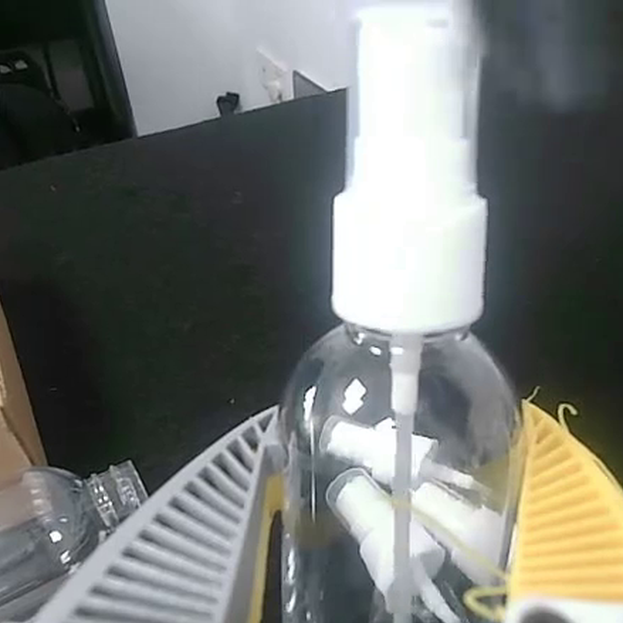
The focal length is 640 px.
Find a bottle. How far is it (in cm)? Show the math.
Pixel: (20, 531)
Opposite edges: (11, 480), (53, 581)
Size in pixels = sqrt((53 - 11)^2 + (581 - 480)^2) = 109 px
Actual size: about 3.3 cm
Depth = focal length * actual size / size in pixels = 640 * 3.3 / 109 = 19.4 cm
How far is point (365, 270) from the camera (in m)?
0.098
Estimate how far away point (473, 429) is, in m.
0.104
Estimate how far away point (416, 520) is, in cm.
10.1
